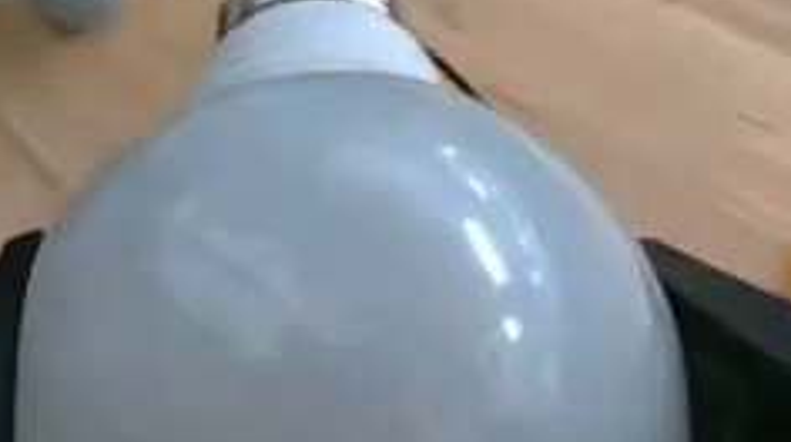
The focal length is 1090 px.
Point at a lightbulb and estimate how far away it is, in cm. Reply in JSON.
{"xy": [336, 356], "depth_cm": 7.8}
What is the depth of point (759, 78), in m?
0.537
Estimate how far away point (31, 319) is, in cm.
8.7
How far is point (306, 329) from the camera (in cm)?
7.9
